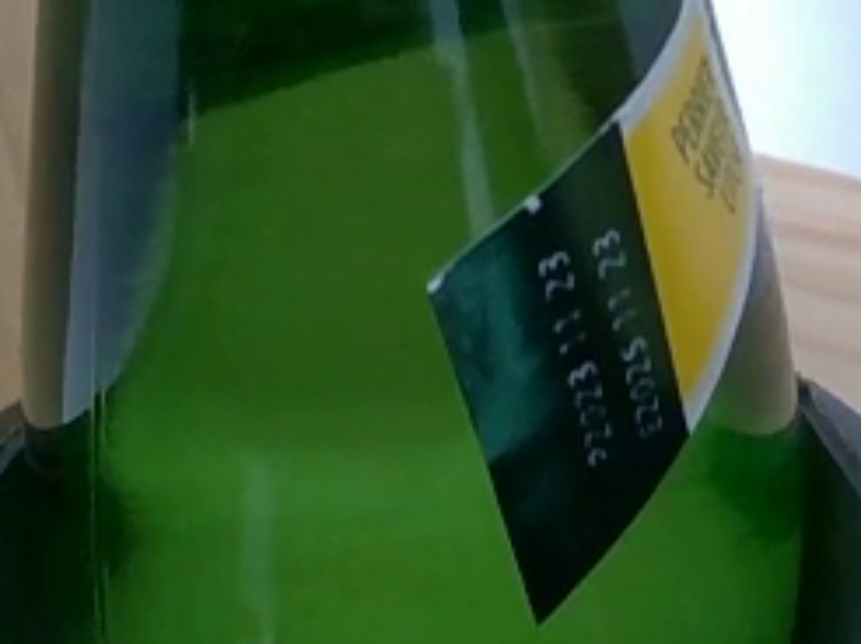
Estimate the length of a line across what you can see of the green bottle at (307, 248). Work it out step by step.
Real size ≈ 5.9 cm
Edge pixels: (29, 248), (771, 248)
Size in pixels = 771 - 29 = 742 px
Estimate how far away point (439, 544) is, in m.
0.10
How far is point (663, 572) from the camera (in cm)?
10.8
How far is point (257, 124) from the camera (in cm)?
9.2
